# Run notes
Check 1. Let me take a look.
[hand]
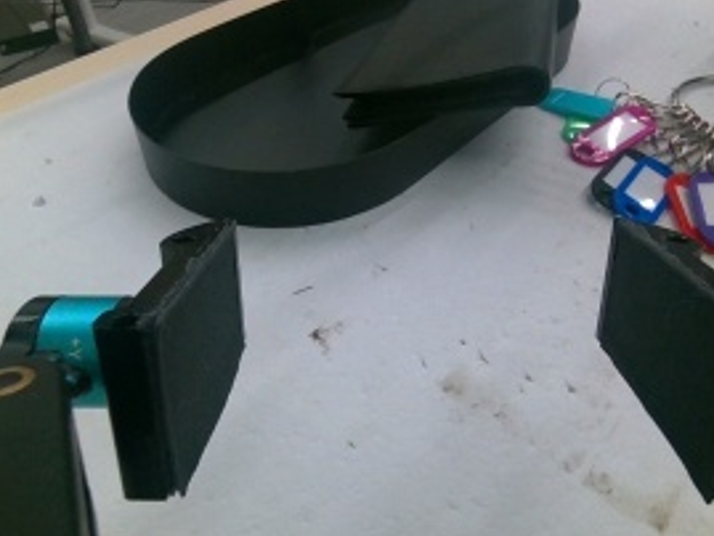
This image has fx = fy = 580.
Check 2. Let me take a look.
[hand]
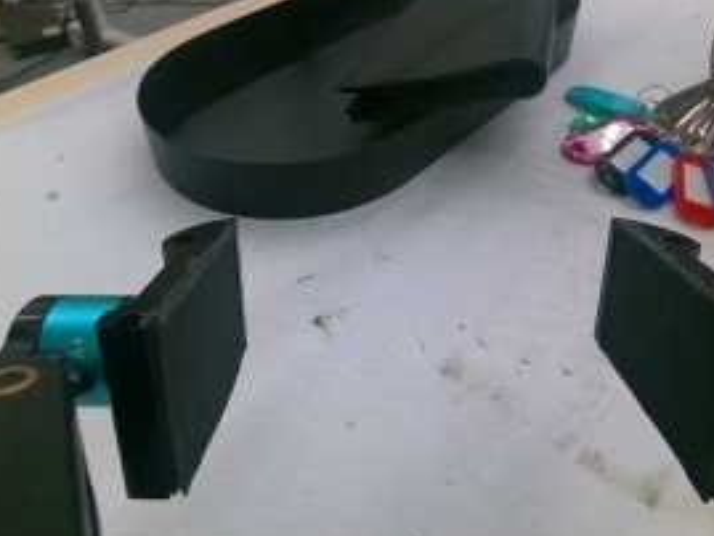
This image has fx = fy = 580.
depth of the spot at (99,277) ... 23.8 cm
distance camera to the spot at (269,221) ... 25.8 cm
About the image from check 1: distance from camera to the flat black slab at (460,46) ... 28.4 cm
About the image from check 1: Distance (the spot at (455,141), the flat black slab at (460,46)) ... 4.9 cm
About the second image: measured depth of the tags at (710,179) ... 25.0 cm
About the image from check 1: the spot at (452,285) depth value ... 22.5 cm
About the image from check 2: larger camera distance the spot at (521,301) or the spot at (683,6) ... the spot at (683,6)
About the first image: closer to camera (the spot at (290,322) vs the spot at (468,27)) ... the spot at (290,322)
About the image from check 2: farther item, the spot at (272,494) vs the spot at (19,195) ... the spot at (19,195)
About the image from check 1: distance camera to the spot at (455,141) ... 28.1 cm
